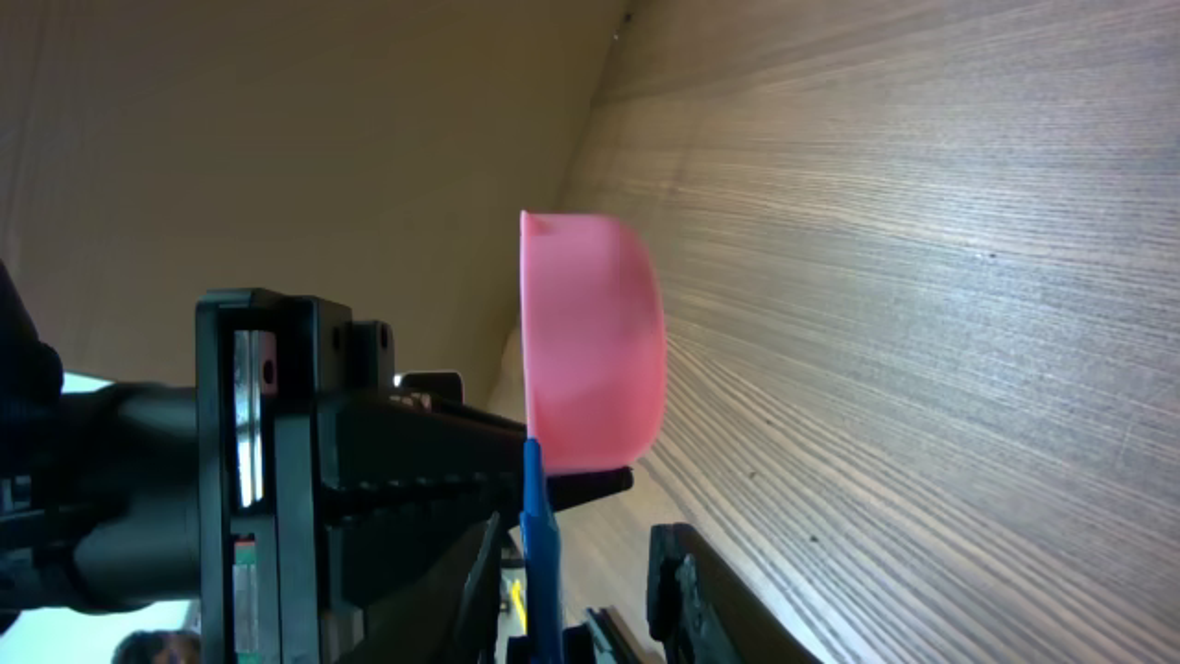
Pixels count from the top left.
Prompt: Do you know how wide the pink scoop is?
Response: 3.4 cm

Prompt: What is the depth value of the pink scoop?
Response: 14.0 cm

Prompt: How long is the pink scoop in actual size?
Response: 6.3 cm

